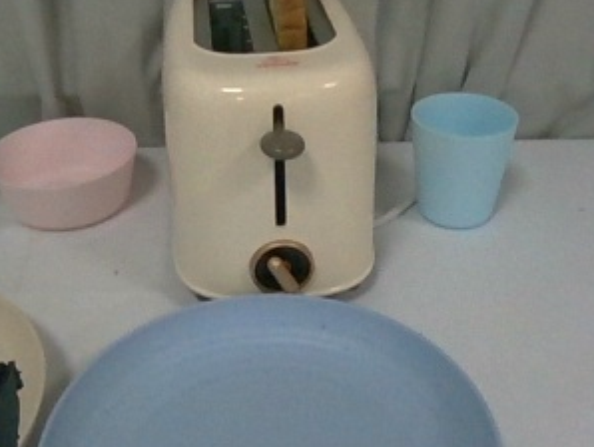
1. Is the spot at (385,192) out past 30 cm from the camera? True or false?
true
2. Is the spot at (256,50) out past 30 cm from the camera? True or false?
true
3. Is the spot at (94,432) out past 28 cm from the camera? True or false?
true
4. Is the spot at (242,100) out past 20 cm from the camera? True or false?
true
